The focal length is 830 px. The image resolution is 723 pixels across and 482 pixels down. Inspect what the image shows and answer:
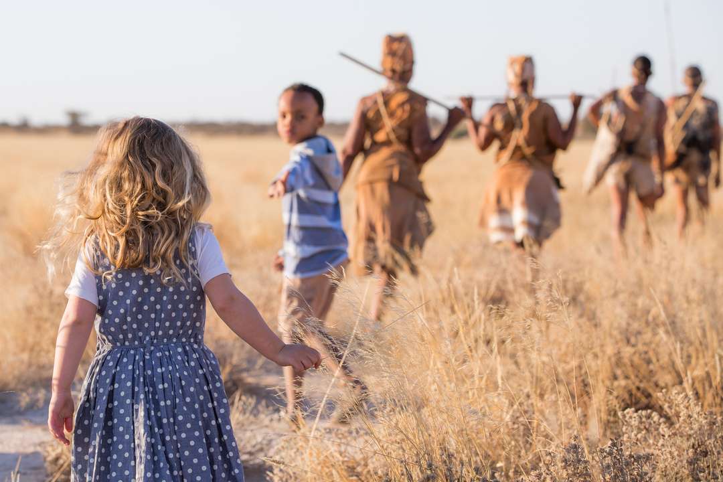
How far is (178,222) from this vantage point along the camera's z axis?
2.41m

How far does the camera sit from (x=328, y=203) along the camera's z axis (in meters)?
3.99

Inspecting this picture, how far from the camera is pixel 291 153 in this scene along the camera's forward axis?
13.3 feet

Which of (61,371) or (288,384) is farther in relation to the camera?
(288,384)

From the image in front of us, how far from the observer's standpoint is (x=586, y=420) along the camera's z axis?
12.5 ft

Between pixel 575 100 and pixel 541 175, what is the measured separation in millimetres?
558

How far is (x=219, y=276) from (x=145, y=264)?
0.70 ft

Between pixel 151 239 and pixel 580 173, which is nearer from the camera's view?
pixel 151 239

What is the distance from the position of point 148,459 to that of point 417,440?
859 millimetres

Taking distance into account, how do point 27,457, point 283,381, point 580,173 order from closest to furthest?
1. point 27,457
2. point 283,381
3. point 580,173

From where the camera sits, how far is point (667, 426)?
3.11m

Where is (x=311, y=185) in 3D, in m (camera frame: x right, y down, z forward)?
(-0.24, -0.27, 3.93)

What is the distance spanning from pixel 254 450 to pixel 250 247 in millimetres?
5858

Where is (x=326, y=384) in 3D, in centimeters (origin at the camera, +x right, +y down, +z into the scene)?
(-13, 53, 308)

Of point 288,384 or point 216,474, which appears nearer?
point 216,474

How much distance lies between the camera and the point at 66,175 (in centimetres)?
254

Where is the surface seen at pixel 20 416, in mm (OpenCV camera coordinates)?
(-1764, 909, 4277)

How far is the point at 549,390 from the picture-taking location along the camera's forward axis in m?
3.39

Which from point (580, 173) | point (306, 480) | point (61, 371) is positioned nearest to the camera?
point (61, 371)

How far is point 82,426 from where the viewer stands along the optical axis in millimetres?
2410

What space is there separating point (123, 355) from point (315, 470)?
0.84 metres

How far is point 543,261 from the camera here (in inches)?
227

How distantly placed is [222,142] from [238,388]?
2027 inches
